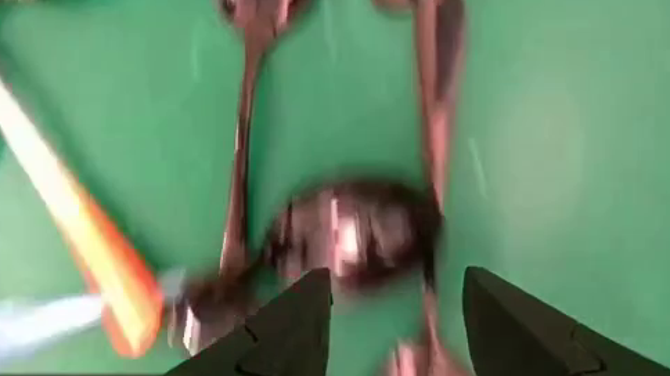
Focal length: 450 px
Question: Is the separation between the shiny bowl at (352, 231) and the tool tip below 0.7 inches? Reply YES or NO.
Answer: NO

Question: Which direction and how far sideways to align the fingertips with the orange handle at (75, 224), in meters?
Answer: 0.111 meters left

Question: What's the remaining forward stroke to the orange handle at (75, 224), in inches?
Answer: 2.2 inches

